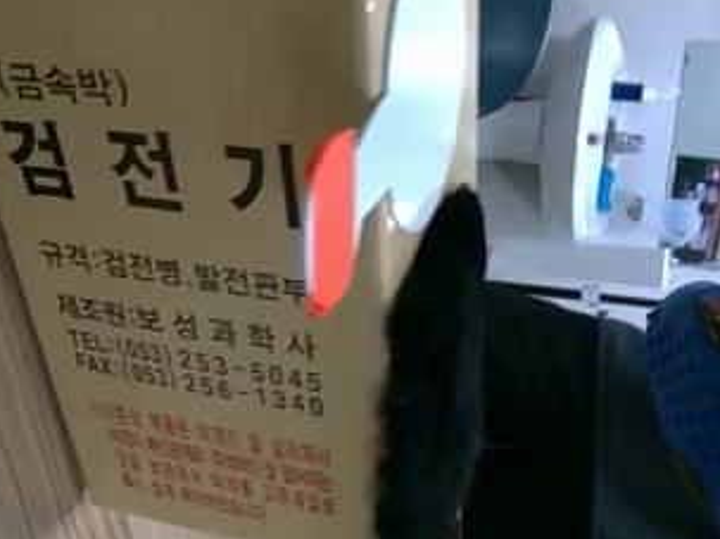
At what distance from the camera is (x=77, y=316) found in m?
0.242

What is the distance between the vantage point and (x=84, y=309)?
0.240 metres

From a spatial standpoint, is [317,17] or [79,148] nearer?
[317,17]

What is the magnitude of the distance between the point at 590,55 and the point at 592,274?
1.815 feet

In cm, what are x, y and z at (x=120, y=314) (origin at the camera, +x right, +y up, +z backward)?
(-6.1, -1.2, -23.6)

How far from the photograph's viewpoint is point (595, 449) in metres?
0.949

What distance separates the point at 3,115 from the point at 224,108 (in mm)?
57

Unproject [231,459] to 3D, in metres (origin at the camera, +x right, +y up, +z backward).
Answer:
(-0.035, -0.053, -0.255)

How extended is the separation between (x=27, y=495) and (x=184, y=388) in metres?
0.065

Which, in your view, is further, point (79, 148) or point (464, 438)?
point (464, 438)

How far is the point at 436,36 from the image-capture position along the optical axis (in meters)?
0.217

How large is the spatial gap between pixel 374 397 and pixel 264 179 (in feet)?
0.200

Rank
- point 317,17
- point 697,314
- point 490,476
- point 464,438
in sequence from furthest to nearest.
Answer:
point 490,476
point 464,438
point 317,17
point 697,314

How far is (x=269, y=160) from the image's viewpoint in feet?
0.635

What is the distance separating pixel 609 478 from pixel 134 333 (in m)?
0.784

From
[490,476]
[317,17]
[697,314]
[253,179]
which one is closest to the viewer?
[697,314]

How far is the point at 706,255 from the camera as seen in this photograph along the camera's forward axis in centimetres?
267.5

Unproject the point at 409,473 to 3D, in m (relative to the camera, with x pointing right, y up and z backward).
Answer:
(0.012, -0.051, -0.229)

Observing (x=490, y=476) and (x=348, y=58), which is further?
(x=490, y=476)

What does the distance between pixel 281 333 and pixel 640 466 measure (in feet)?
2.587

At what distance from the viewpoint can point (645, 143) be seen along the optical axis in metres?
2.556

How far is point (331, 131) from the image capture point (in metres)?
0.185

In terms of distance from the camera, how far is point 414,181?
21.5cm
